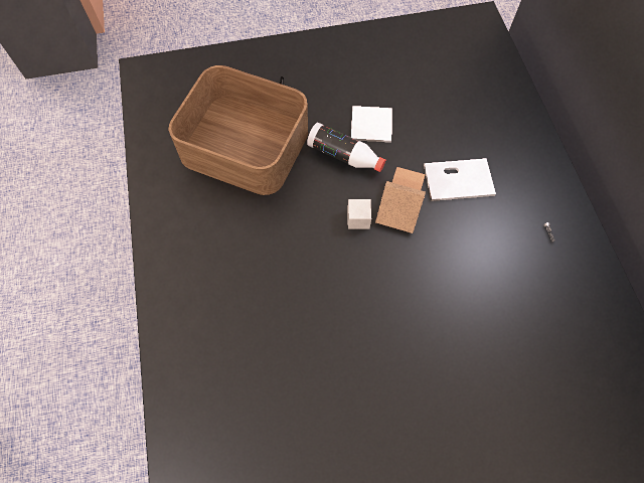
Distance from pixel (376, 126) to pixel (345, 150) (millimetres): 133
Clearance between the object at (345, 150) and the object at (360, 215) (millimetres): 87
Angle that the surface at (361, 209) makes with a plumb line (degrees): 90
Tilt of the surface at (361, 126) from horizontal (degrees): 0
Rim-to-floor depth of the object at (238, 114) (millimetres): 100
